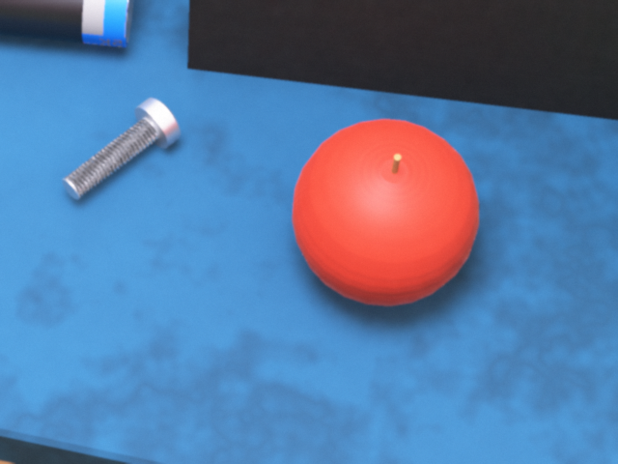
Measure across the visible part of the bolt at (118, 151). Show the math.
Actual size ≈ 4.9 cm
Opposite edges: (67, 191), (171, 112)
Size in pixels = √((171 - 67)² + (191 - 112)²) = 131 px
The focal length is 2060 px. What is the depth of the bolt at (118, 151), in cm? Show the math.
Distance from the camera = focal length · actual size / size in pixels = 2060 · 4.9 / 131 = 77.1 cm
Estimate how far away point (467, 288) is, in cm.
76.9
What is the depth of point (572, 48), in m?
0.764
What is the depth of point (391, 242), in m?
0.715
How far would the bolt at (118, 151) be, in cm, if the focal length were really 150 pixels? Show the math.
Distance from the camera = focal length · actual size / size in pixels = 150 · 4.9 / 131 = 5.6 cm
